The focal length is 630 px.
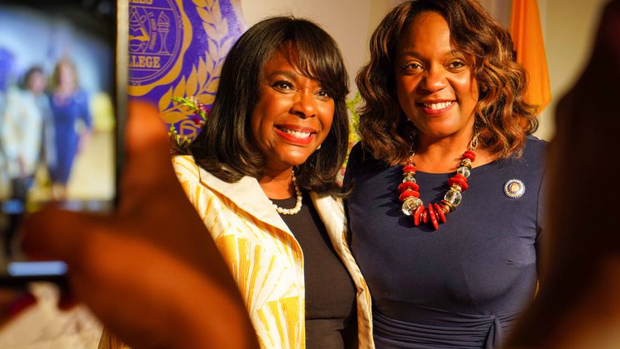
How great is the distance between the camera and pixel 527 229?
1094 millimetres

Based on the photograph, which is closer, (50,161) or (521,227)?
(50,161)

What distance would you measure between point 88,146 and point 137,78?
6.99 ft

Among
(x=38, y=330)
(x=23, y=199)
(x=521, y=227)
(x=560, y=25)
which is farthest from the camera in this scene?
(x=560, y=25)

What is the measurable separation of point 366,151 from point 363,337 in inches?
14.9

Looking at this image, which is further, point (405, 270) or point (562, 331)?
point (405, 270)

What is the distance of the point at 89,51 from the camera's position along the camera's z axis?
256mm

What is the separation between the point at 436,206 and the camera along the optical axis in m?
1.10

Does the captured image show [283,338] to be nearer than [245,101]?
Yes

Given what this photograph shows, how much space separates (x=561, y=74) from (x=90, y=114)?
109 inches

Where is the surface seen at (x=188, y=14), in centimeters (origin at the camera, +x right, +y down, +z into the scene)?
(-43, -57, 236)

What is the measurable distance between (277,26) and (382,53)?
0.22 meters

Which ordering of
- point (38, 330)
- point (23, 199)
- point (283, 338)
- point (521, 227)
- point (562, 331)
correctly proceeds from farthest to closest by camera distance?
1. point (38, 330)
2. point (521, 227)
3. point (283, 338)
4. point (23, 199)
5. point (562, 331)

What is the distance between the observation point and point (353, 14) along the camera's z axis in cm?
272

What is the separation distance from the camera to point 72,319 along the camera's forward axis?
2.02 metres

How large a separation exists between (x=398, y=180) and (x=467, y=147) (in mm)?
162

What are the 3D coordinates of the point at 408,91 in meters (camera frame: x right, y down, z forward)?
(0.19, -0.16, 1.21)

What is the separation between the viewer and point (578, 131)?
0.65ft

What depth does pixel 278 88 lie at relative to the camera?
121 cm

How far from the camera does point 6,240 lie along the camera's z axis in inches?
9.3

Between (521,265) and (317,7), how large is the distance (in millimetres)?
1804

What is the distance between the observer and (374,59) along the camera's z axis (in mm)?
1302

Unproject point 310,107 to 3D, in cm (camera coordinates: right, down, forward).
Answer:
(0, -12, 119)
